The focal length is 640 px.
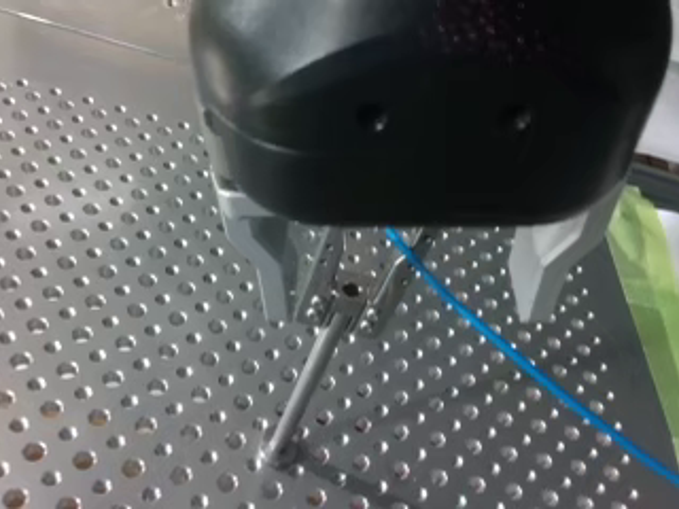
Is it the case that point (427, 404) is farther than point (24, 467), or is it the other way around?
point (427, 404)

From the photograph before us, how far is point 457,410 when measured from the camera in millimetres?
340

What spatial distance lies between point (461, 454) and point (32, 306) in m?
0.223

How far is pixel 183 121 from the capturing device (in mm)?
431

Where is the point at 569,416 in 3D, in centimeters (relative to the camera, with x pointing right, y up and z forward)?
(12.9, -9.1, 35.7)

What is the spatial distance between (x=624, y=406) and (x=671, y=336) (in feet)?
0.267

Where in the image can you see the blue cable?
(527, 367)

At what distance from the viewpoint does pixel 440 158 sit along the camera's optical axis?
83 mm

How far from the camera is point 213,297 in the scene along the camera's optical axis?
0.345 metres

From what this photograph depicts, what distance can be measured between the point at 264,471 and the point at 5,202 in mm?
199

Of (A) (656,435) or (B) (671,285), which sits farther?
(B) (671,285)

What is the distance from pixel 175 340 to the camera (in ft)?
1.057

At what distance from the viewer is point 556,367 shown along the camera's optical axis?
0.380 m

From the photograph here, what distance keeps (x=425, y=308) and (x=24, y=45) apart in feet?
1.028

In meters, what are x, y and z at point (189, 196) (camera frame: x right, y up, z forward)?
(-0.089, 0.035, 0.389)

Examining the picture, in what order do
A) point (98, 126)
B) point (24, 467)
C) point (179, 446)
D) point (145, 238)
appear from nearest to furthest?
point (24, 467), point (179, 446), point (145, 238), point (98, 126)

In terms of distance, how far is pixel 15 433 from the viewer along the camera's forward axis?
273 millimetres

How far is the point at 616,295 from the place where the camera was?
0.436m

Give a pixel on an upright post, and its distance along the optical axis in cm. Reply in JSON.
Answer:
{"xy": [312, 387], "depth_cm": 25.4}
